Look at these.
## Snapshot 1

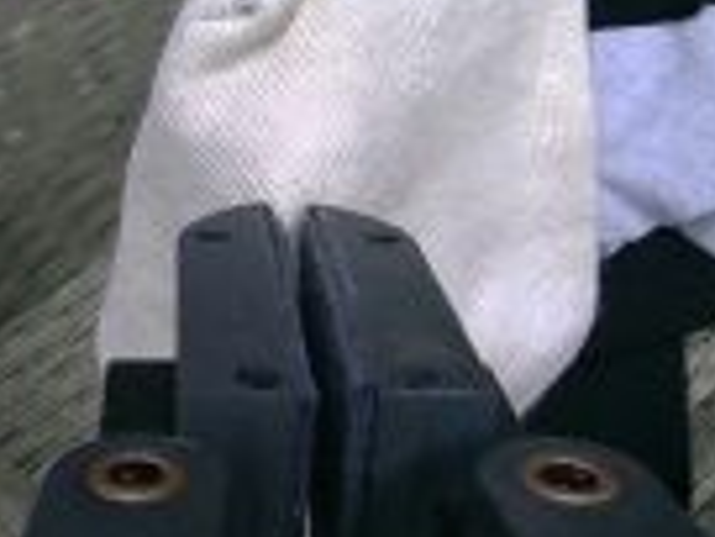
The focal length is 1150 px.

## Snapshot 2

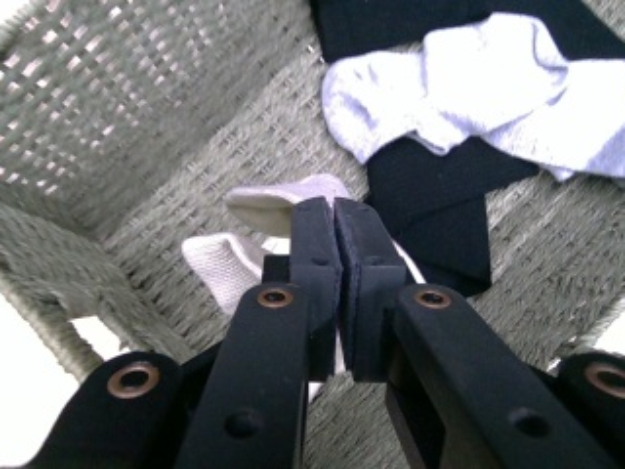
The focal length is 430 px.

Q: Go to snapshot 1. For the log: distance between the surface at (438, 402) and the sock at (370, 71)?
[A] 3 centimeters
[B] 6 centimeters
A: B
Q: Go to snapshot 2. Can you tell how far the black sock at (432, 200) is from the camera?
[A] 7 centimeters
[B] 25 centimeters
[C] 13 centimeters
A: B
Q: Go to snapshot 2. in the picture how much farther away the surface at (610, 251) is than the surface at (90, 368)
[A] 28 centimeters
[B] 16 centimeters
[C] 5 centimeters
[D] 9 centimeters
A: D
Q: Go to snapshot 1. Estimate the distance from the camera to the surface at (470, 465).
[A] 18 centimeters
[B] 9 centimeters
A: B
